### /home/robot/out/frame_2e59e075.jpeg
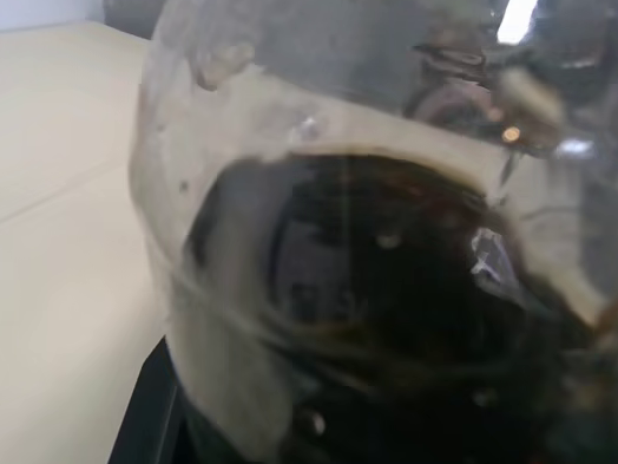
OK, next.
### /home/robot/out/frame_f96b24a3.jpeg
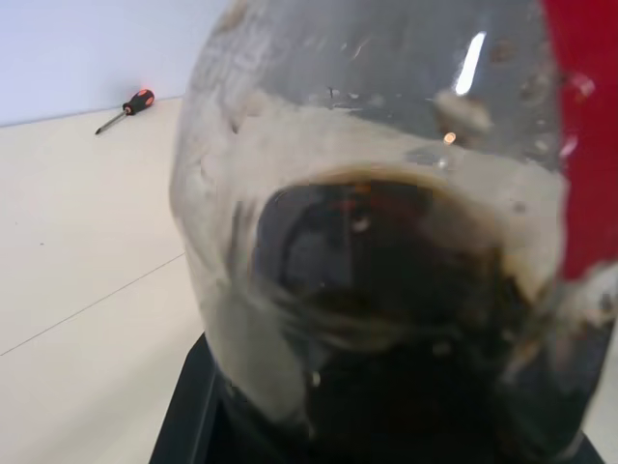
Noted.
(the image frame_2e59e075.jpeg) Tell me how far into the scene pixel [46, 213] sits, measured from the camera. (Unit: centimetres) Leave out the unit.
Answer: 33.6
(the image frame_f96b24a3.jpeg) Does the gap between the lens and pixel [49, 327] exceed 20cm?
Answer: Yes
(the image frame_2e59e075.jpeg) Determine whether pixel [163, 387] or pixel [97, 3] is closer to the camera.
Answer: pixel [163, 387]
